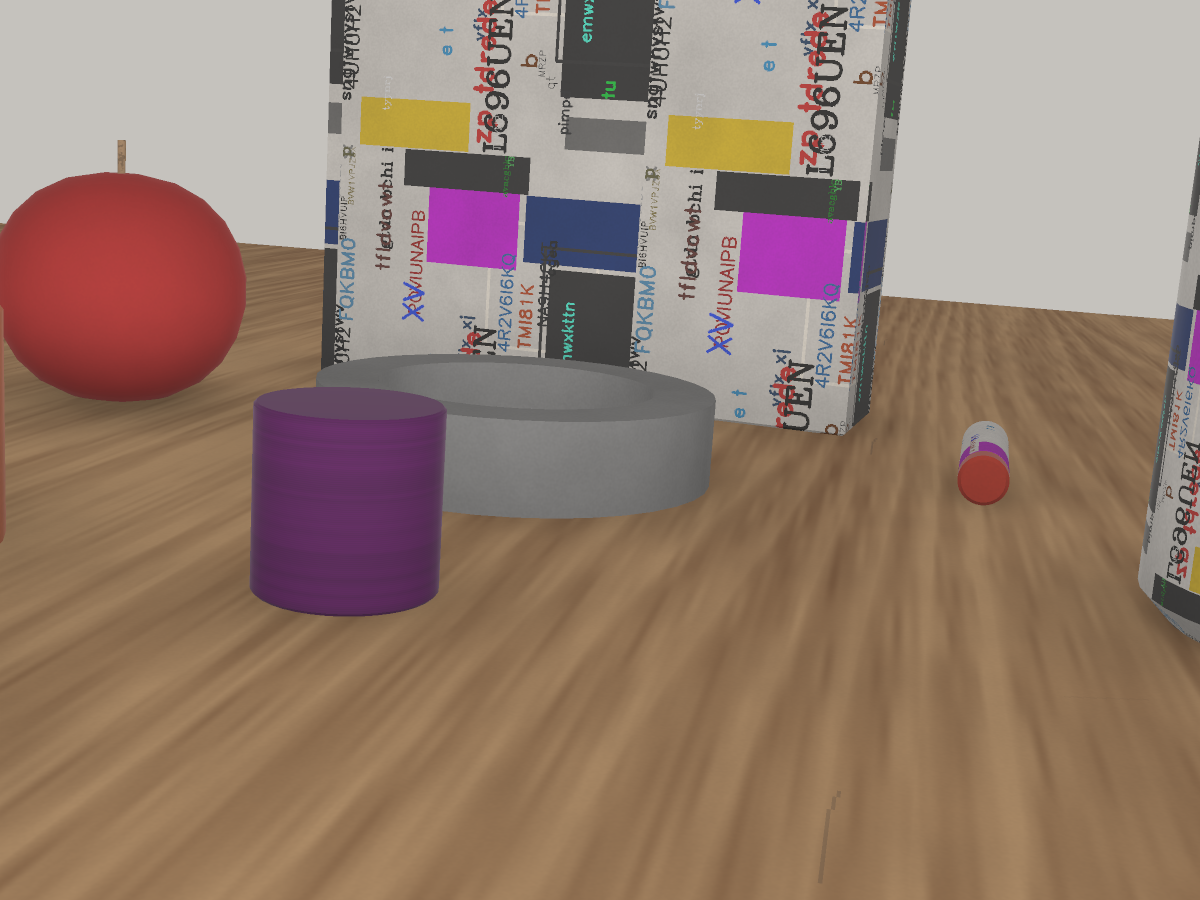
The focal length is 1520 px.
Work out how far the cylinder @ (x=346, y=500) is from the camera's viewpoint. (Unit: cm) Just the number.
28.1
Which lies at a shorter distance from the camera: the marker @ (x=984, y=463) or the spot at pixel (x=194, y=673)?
spot at pixel (x=194, y=673)
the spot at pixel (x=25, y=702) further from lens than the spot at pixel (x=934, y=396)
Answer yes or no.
No.
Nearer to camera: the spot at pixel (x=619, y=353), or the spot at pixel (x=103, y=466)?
spot at pixel (x=103, y=466)
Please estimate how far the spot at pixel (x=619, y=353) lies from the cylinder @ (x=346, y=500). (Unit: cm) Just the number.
25.5
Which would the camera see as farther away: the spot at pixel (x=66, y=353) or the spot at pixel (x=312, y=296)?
spot at pixel (x=312, y=296)
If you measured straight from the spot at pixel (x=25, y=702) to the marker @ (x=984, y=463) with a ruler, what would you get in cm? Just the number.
26.5
